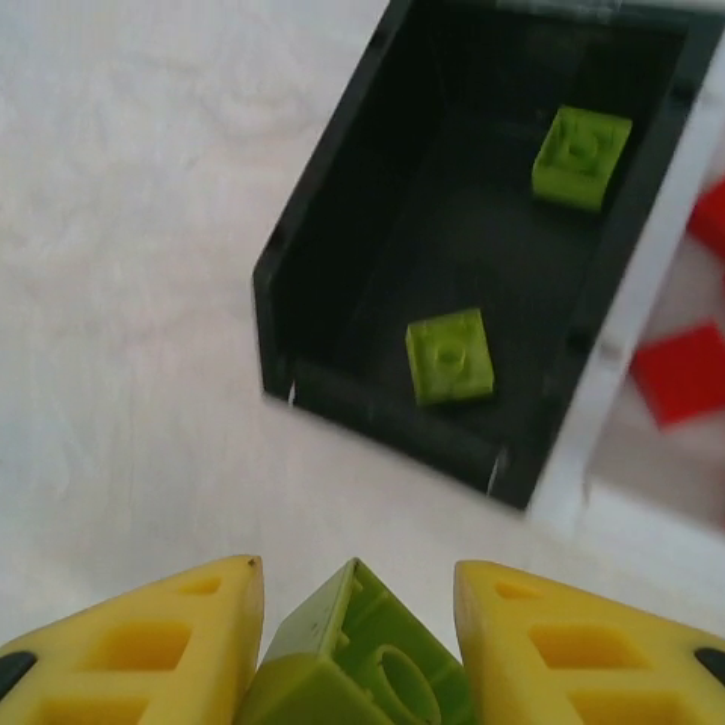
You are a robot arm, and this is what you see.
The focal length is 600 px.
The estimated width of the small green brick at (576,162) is 3.3cm.
